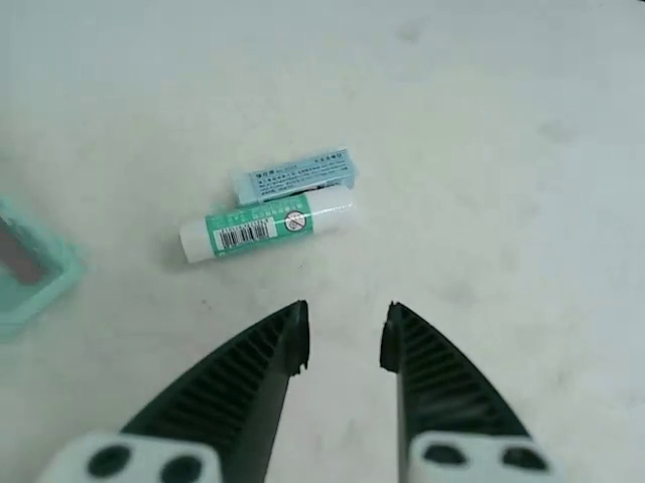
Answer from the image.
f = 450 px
What's the range from the camera to point (x=489, y=22)? Use a full sentence.

The estimated depth of point (x=489, y=22) from the camera is 12.2 inches.

How far back from point (x=296, y=338) is point (x=374, y=291) along the optical axis? Use a full sentence.

With point (x=296, y=338) set to zero depth, point (x=374, y=291) sits at 4.2 inches.

Camera distance of the pale blue eraser at (x=294, y=175)? Use a full sentence.

The distance from the camera to the pale blue eraser at (x=294, y=175) is 8.8 inches.

Camera-to-green-labelled glue stick at (x=263, y=226) range? Use a full sentence.

The camera sees the green-labelled glue stick at (x=263, y=226) at a depth of 8.4 inches.

